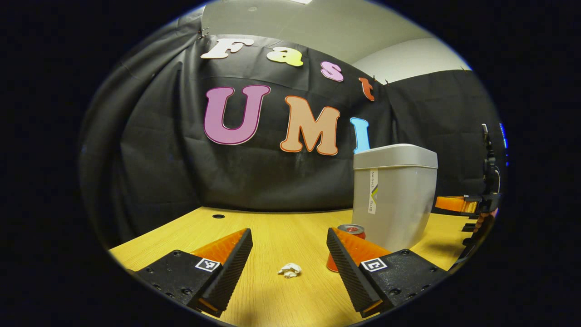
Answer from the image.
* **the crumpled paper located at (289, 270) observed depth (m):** 0.210
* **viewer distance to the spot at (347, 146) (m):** 0.747
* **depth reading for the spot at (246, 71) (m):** 0.579
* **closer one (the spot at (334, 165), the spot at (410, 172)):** spot at (410, 172)
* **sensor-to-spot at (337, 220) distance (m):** 0.530
